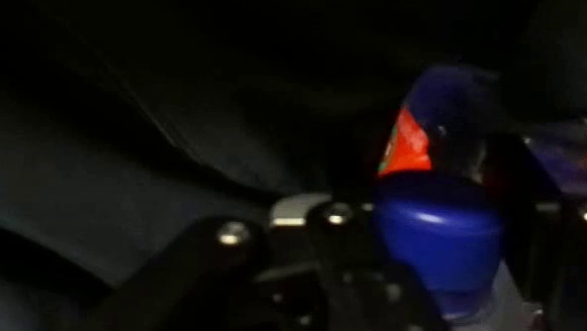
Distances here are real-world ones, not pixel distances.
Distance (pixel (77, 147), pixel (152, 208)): 2.6 centimeters
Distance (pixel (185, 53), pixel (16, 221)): 6.3 centimeters
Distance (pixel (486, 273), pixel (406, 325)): 5.9 centimeters
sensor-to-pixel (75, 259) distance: 19.3 centimeters
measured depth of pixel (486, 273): 14.7 centimeters
